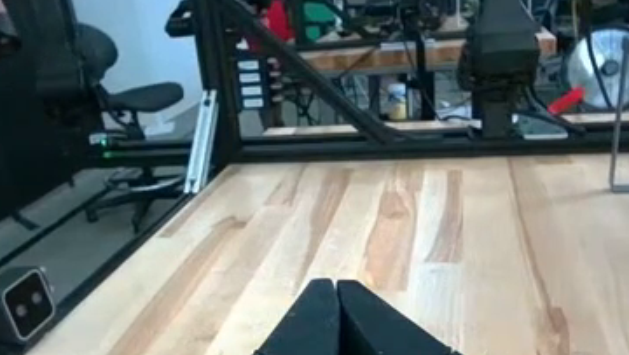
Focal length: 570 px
* **pixel [511, 111] distance from viewpoint:** 720 mm
* **pixel [607, 116]/pixel [154, 263] closer to camera:** pixel [154, 263]
* **pixel [229, 284] ↔ pixel [269, 34] distance:** 412 mm
* **pixel [605, 126] observed depth:** 729 mm
* **viewer distance to pixel [371, 264]:** 493 mm
* **depth to pixel [229, 284]:** 486 mm
* **measured depth of pixel [269, 34]:** 783 mm
